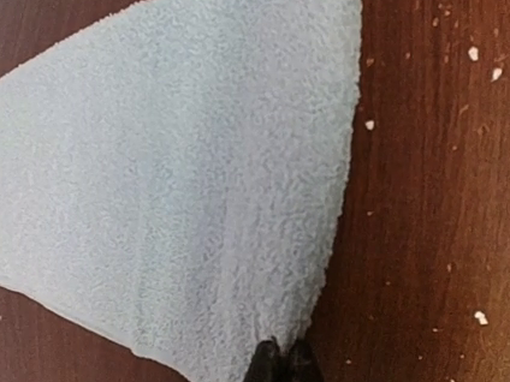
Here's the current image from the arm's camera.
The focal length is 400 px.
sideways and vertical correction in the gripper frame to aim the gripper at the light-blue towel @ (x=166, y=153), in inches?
left 1.8 inches, then up 0.8 inches
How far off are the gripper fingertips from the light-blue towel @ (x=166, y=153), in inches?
3.7 inches
